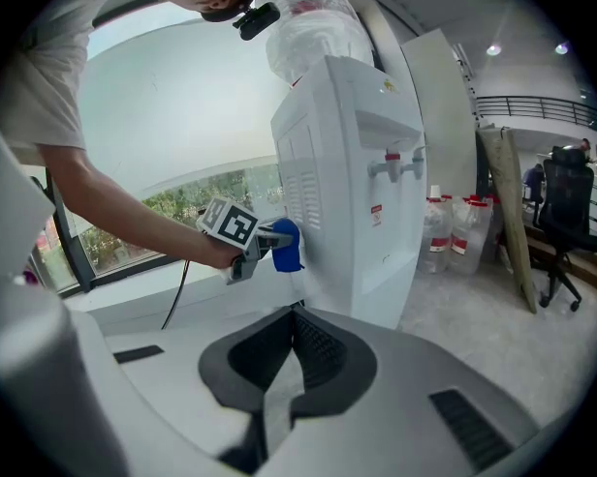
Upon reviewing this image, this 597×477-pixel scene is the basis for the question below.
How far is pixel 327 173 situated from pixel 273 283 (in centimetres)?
49.2

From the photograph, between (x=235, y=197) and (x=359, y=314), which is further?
(x=235, y=197)

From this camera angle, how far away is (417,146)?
25.1 cm

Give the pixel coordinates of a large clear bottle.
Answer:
(312, 34)

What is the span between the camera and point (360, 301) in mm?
279

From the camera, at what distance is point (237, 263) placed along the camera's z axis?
272 mm

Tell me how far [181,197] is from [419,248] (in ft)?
3.511

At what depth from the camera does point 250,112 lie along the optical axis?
25.28 inches

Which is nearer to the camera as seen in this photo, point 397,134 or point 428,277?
point 397,134

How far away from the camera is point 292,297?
0.651m

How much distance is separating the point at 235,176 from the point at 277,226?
61.4 centimetres

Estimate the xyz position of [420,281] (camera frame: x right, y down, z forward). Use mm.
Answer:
(736, 259, 728)

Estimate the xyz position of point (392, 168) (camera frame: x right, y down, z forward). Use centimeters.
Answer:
(14.5, -10.6, 19.0)

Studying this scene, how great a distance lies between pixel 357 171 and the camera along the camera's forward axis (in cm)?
18.3

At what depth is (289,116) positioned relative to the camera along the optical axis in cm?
24.9

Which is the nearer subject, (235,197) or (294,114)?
(294,114)

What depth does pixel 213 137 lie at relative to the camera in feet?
2.005

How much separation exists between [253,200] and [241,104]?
0.566 metres
